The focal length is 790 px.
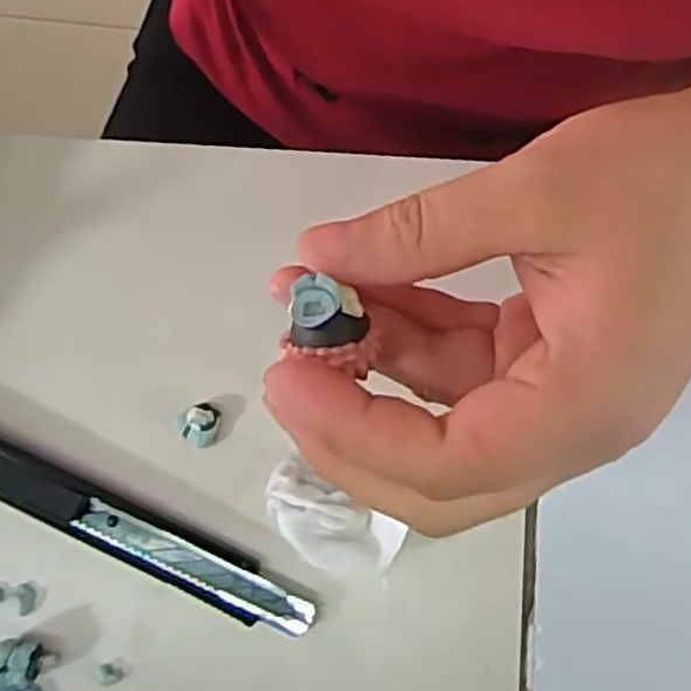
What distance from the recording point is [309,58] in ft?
0.985

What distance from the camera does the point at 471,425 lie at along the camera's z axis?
0.479 ft

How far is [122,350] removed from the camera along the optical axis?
255 millimetres

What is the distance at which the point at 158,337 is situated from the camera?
255mm

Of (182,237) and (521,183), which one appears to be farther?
(182,237)

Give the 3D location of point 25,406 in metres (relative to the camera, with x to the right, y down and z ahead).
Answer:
(-0.093, 0.016, 0.253)

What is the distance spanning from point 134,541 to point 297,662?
56 millimetres

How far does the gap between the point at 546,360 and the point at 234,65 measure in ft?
0.937

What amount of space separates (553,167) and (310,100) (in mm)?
211

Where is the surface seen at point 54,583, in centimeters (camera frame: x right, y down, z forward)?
(-8.0, 6.5, 24.5)

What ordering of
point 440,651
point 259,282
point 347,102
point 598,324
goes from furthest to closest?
point 347,102 > point 259,282 > point 440,651 > point 598,324

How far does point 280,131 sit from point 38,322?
17.1 cm

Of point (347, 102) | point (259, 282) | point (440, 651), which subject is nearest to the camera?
point (440, 651)

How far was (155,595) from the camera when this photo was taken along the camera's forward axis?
24.2 centimetres

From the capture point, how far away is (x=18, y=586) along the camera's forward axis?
0.809 feet

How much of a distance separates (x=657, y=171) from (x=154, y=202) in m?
0.167

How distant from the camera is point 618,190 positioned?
5.71 inches

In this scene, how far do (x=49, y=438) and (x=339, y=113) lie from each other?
174 mm

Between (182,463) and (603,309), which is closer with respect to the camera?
(603,309)

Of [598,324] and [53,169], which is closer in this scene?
[598,324]

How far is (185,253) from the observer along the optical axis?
25.7 cm

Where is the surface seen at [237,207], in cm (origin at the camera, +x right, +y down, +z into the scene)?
(-3.4, -4.5, 25.7)

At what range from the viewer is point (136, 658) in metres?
0.240
